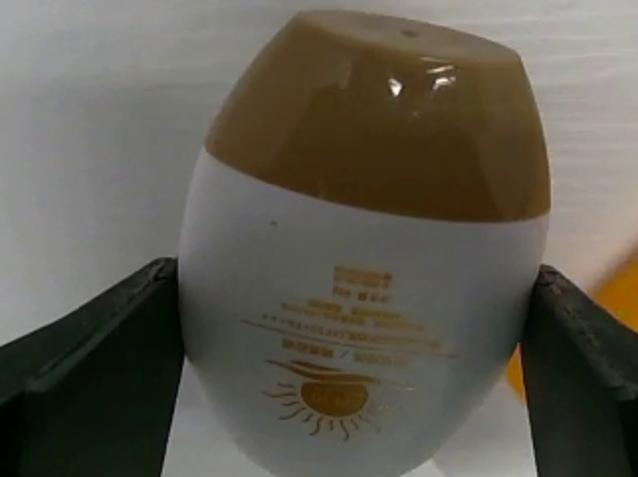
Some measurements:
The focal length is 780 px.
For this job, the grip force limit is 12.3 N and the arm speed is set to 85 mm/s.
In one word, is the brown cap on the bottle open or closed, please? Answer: Closed
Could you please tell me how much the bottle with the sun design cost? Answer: Sorry, the photo can't show its price.
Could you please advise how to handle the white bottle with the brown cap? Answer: Please grip it gently but firmly around its rounded sides, so that it doesn't slip or get squeezed.
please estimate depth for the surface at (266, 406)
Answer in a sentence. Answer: Seen from the camera, the surface at (266, 406) lies at a depth of 129 mm.
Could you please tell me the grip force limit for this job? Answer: It is 12.3 N.
